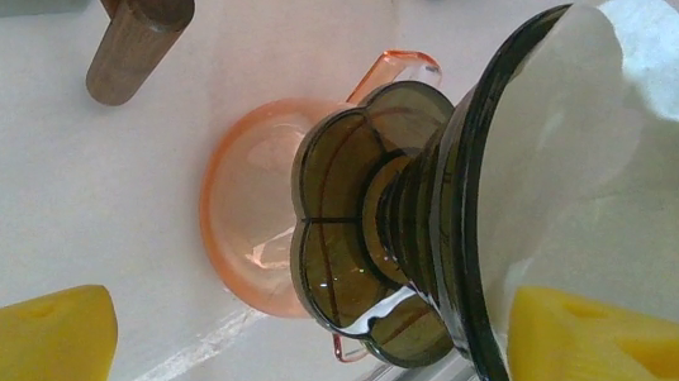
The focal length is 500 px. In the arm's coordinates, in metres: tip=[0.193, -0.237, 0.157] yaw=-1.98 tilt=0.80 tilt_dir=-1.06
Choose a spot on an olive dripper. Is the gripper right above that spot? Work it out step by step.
Olive dripper: pixel (454, 241)
Going straight down, the gripper lands at: (138, 253)
Gap right in the image: about 0.022 m
Gap up in the image: about 0.013 m
Image right, in the arm's axes = (cos(yaw), sin(yaw)) = (cos(-1.98), sin(-1.98)) = (-0.398, -0.917)
Image up, in the arm's axes = (-sin(yaw), cos(yaw)) = (0.917, -0.398)
Move = gap right * image right + gap up * image up = 0.022 * (-0.398, -0.917) + 0.013 * (0.917, -0.398) = (0.003, -0.025) m
Target = tip + move = (0.193, -0.237) + (0.003, -0.025) = (0.196, -0.262) m
Distance to move = sqrt(0.003^2 + (-0.025)^2) = 0.025 m
Lined up (within 0.02 m)? 0.025 >= 0.02, so no
